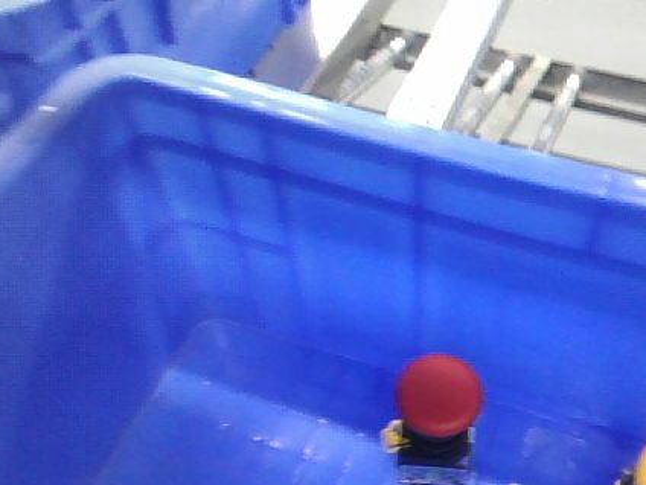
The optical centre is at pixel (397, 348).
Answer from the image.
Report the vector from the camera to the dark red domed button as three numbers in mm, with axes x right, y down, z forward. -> (18, 17, 318)
